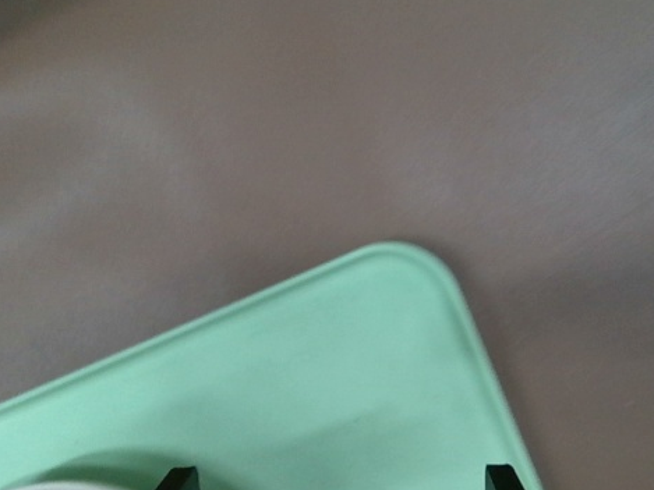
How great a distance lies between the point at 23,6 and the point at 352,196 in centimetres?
19.3

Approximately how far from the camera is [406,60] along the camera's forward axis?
25.7 cm

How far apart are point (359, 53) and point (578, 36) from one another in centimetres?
10.1

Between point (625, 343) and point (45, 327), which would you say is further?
point (45, 327)

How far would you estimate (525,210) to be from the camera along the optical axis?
0.25m

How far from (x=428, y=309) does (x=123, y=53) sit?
19.7 centimetres

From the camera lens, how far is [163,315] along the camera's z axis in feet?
0.93

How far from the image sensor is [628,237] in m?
0.24

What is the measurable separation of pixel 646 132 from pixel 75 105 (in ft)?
0.91

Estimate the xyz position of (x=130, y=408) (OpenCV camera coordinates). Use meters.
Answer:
(-0.102, 0.085, 0.285)

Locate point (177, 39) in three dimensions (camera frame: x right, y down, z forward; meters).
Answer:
(-0.072, -0.100, 0.279)

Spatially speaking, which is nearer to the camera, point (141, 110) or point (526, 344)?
point (526, 344)

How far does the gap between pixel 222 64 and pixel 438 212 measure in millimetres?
128

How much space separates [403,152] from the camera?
258 mm

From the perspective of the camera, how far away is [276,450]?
0.27 metres

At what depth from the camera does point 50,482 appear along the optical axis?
0.872 ft

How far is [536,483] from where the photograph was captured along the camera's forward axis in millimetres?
240

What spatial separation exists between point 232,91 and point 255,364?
0.14 metres

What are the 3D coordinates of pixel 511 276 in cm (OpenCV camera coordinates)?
(8.8, 1.5, 24.9)

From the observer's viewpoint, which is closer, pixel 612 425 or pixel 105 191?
pixel 612 425

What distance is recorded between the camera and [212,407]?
0.906 feet
